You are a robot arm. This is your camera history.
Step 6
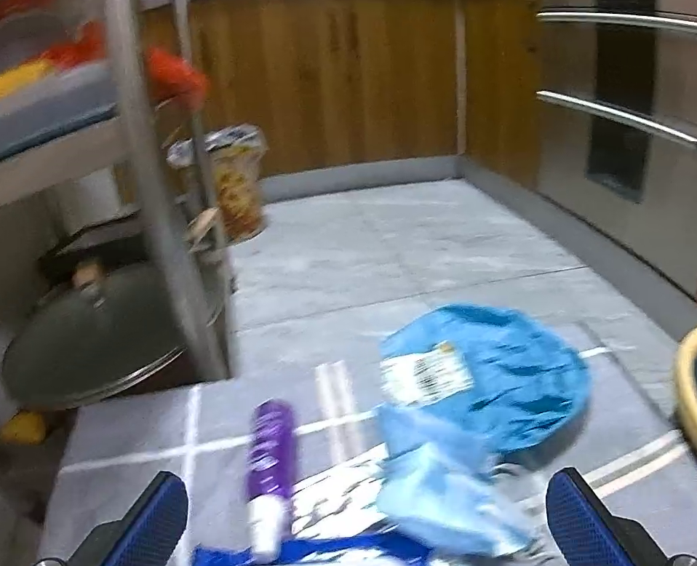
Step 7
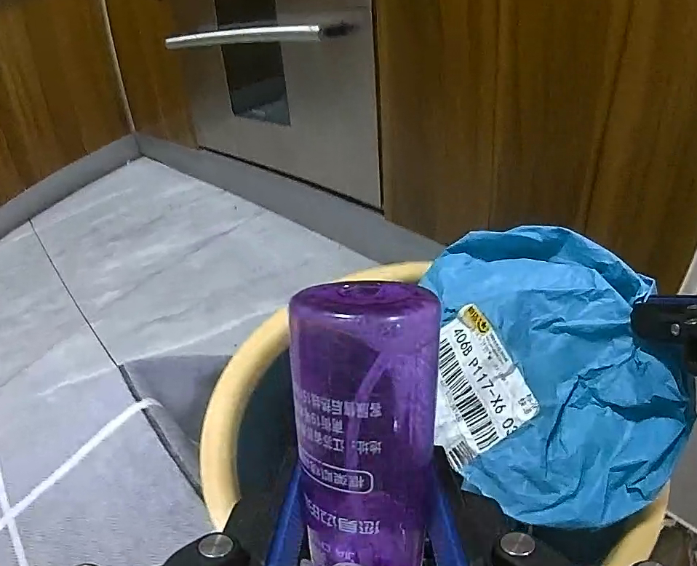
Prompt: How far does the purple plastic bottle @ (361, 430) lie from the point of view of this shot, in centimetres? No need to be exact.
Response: Approx. 9 cm

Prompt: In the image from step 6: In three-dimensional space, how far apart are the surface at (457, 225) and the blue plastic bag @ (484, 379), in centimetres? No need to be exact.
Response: Approx. 95 cm

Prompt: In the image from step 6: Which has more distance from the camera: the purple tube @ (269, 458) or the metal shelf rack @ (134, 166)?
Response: The metal shelf rack

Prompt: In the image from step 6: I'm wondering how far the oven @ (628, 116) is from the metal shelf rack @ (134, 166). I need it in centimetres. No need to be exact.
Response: Approx. 84 cm

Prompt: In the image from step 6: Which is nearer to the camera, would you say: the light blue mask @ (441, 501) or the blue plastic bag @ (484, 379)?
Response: The light blue mask

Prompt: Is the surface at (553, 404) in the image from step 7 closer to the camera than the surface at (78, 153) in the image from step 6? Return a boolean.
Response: True

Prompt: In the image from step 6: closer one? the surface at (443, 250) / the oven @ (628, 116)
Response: The oven @ (628, 116)

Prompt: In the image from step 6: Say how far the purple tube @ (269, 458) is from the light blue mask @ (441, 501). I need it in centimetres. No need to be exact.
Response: Approx. 11 cm

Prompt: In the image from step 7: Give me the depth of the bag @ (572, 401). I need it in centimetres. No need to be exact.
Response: Approx. 19 cm

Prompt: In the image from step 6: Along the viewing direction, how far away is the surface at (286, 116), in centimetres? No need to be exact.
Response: Approx. 139 cm

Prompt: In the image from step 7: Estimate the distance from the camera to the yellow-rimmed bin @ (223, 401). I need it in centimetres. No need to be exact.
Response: Approx. 24 cm

